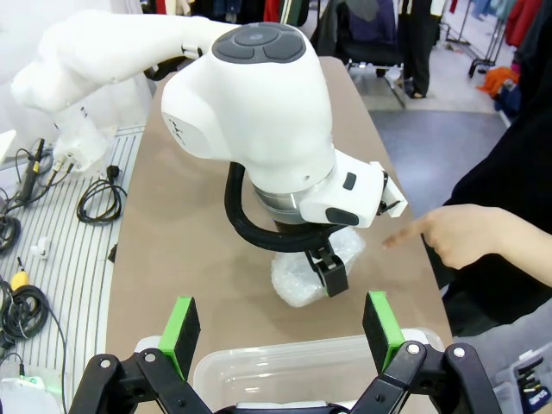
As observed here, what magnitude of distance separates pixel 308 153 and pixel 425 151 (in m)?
2.061

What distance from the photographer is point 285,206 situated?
11.64 inches

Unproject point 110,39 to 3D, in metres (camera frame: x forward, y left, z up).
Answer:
(0.352, 0.233, 0.246)

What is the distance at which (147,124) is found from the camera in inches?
30.95

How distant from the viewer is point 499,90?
2.279m

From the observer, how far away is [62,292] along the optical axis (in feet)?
2.145

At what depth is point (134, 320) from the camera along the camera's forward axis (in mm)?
492

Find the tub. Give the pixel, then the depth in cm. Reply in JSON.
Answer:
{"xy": [285, 372], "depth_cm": 44.0}

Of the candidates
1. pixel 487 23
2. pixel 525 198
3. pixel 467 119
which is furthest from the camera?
pixel 487 23

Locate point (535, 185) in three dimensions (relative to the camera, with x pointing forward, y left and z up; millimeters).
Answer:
(405, -440, 49)

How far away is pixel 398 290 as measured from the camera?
508 millimetres

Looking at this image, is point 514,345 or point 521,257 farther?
point 514,345

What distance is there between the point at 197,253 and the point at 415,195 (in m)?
1.583

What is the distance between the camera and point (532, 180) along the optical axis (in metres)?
0.410

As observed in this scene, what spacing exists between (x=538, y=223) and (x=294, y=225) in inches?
17.29

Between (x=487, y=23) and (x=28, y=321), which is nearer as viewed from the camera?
(x=28, y=321)

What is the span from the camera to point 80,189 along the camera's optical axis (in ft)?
2.759

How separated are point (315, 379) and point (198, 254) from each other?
29.7 cm
